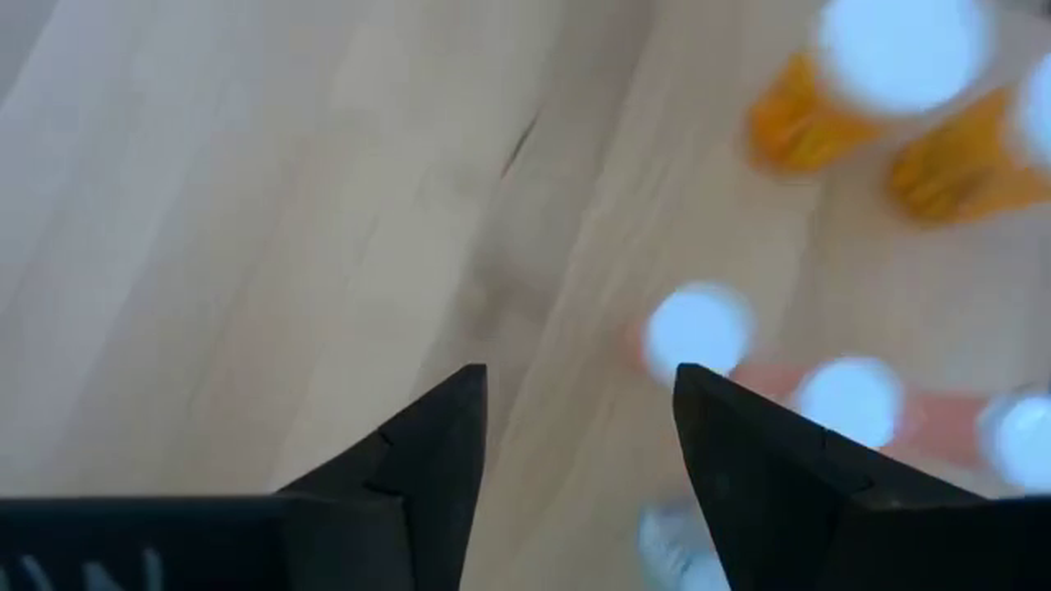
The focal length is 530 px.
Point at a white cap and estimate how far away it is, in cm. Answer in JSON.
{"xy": [904, 48], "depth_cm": 15.1}
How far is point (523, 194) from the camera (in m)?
0.260
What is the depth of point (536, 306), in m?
0.252
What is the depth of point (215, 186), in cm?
25.6
